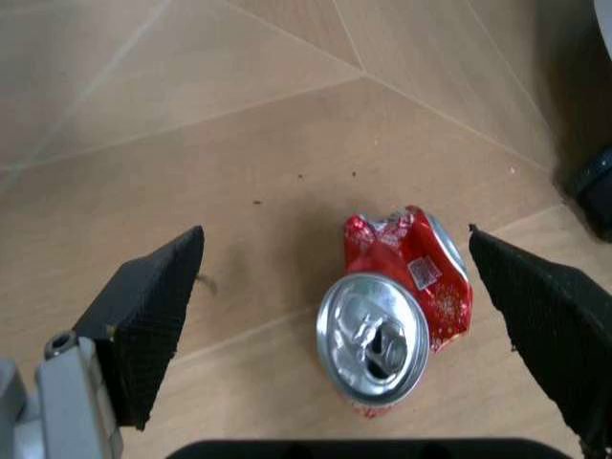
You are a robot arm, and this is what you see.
Q1. What's the depth to the point at (x=360, y=74) (centimeters)?
A1. 27.6 centimetres.

Q2. the floor located at (x=238, y=144) further from lens than the crushed red can located at (x=397, y=316)
Return a boolean.
A2. True

Q3. Camera-to-point at (x=582, y=326) range (centimeters)?
A3. 7.3 centimetres.

Q4. Tell me the distance from the camera to the point at (x=49, y=151). Use centimeters.
A4. 23.4 centimetres.

